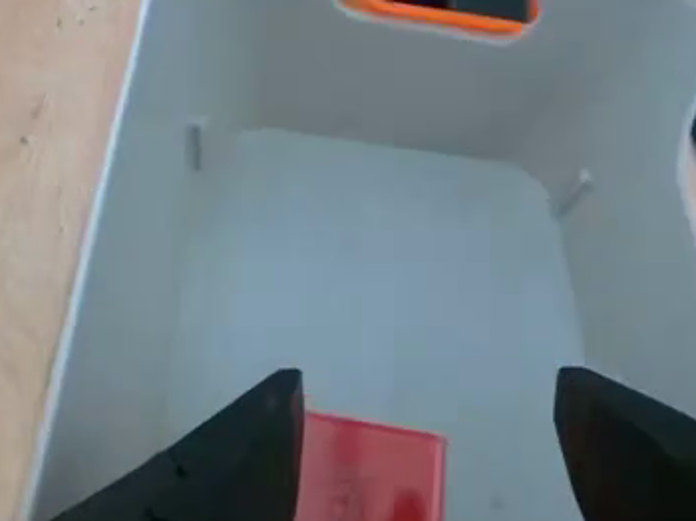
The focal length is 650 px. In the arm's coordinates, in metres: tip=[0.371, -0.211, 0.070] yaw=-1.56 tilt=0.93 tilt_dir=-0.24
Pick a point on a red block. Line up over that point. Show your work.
Red block: pixel (360, 508)
Going straight down, the gripper lands at: (348, 461)
Error right in the picture ≈ 0.004 m
Error up in the picture ≈ -0.010 m
Picture right, in the arm's axes = (cos(yaw), sin(yaw)) = (cos(-1.56), sin(-1.56)) = (0.011, -1.000)
Picture up, in the arm's axes = (-sin(yaw), cos(yaw)) = (1.000, 0.011)
Move = error right · picture right + error up · picture up = 0.004 · (0.011, -1.000) + (-0.010) · (1.000, 0.011) = (-0.010, -0.004) m
New position = tip + move = (0.371, -0.211) + (-0.010, -0.004) = (0.361, -0.215) m
Length of the move = √((-0.010)² + (-0.004)²) = 0.011 m
Lined up to begin with (within 0.02 m)? 0.011 < 0.02, so yes
